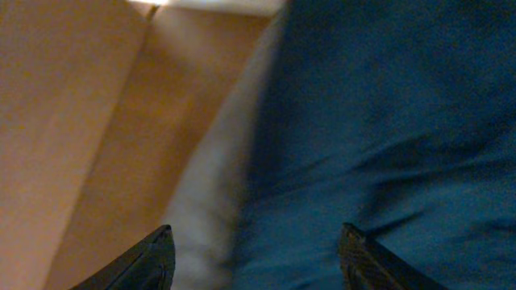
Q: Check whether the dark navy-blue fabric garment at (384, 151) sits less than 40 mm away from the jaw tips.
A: No
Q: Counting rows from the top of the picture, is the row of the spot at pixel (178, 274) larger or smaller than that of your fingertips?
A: Larger
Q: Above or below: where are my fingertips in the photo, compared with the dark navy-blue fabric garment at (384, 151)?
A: Below
